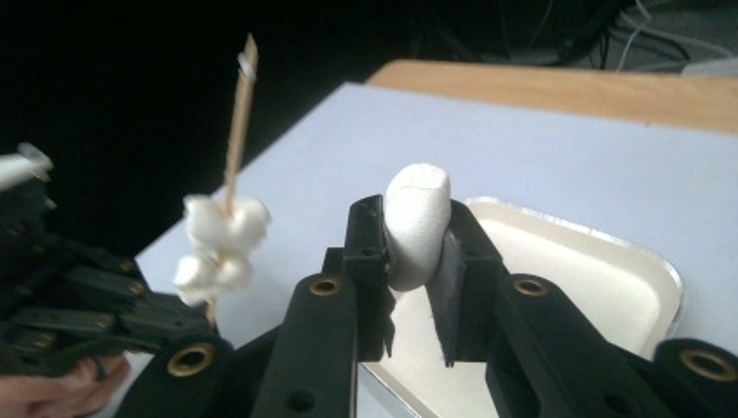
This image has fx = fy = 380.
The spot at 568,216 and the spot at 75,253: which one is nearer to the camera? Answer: The spot at 75,253
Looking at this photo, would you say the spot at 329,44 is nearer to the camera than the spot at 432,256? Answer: No
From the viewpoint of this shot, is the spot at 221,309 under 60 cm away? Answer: Yes
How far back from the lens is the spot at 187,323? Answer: 16.9 cm
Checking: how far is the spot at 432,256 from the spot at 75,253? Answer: 20.2 cm
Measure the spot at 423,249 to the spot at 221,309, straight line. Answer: 30.0 cm
